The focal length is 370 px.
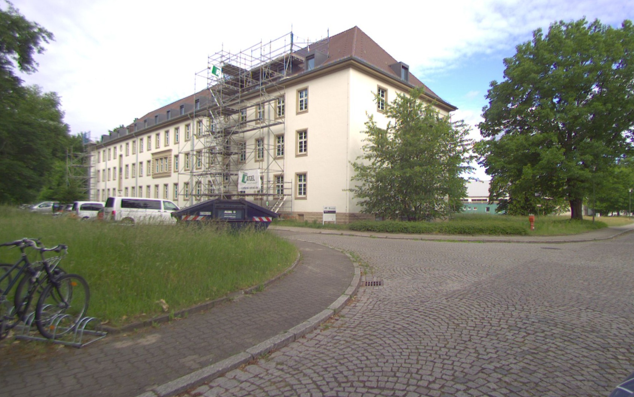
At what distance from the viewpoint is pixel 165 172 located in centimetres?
4981

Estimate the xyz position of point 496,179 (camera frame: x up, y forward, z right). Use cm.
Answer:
(303, 6218, 3032)

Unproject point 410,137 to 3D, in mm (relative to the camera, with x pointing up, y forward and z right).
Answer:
(3461, 21905, 5503)

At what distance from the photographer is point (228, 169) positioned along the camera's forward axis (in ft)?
111

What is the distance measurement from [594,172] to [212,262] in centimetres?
3163

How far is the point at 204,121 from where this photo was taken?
43244 mm

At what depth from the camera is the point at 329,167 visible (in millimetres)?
29127

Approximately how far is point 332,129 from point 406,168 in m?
8.66

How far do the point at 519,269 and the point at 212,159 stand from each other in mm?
31491

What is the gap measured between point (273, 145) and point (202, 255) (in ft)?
91.9

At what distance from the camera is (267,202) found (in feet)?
97.6

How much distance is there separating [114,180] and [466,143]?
197 feet

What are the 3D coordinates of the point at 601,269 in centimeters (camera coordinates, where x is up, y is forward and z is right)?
(-157, 840, 658)

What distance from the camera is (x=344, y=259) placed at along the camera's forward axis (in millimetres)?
10653

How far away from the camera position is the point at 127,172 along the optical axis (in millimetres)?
60070

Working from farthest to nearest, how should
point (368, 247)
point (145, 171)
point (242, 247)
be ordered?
point (145, 171)
point (368, 247)
point (242, 247)

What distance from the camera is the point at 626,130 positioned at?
102 ft

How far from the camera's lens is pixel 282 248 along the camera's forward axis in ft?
35.3

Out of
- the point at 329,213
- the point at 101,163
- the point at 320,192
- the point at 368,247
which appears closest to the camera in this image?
the point at 368,247

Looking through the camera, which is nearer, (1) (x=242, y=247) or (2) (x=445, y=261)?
(1) (x=242, y=247)

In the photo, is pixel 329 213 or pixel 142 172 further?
pixel 142 172

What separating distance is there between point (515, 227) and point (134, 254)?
20.7 meters

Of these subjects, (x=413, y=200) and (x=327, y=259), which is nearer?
(x=327, y=259)
